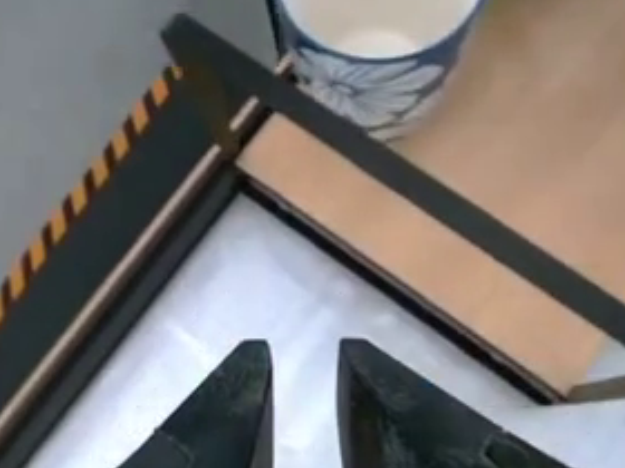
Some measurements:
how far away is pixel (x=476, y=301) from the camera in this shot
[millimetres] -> 350 mm
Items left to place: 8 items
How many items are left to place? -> 8 items
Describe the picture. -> Two dark gripper fingers point toward a white surface bordered by black and tan strips, with a blue and white floral cup near the top and an orange and black striped edge on the left.
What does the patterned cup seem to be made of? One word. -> Ceramic
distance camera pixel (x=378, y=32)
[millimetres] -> 275 mm
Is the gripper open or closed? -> Partly open
